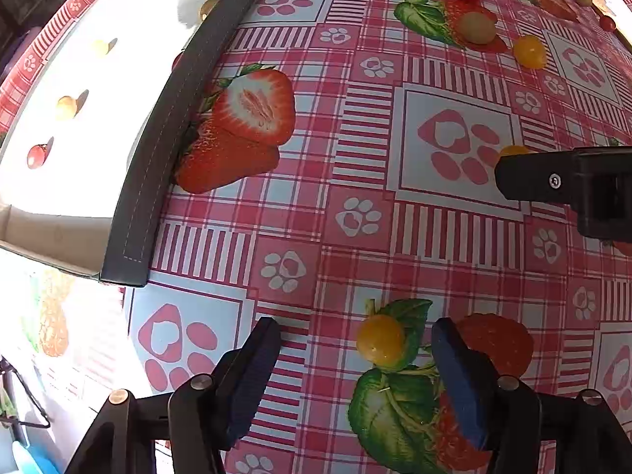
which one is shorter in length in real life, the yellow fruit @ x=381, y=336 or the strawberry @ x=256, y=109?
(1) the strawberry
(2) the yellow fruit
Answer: 2
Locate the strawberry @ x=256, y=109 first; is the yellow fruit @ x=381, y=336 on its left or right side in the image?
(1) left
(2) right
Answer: 2
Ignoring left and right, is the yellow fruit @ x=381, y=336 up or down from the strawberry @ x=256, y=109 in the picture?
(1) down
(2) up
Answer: 1
